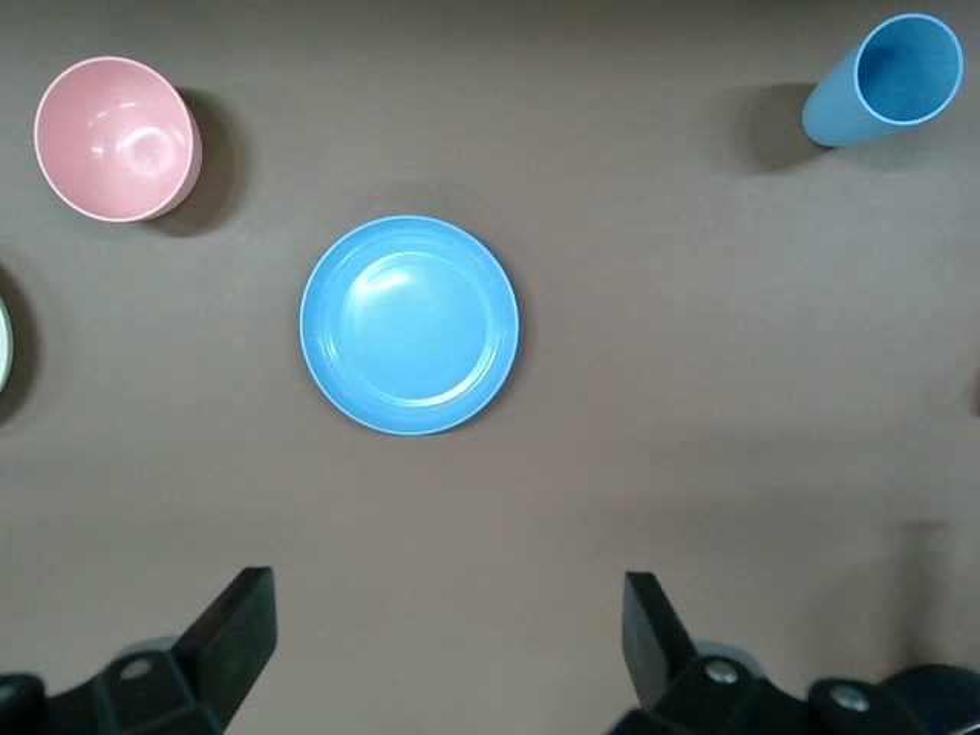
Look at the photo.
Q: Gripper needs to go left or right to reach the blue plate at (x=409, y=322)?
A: Left
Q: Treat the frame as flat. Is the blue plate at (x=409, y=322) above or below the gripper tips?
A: Above
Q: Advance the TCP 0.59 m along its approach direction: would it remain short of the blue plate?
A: No
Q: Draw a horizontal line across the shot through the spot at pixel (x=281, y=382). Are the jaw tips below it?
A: Yes
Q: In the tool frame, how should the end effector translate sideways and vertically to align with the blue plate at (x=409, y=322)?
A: Left by 0.064 m, then up by 0.058 m
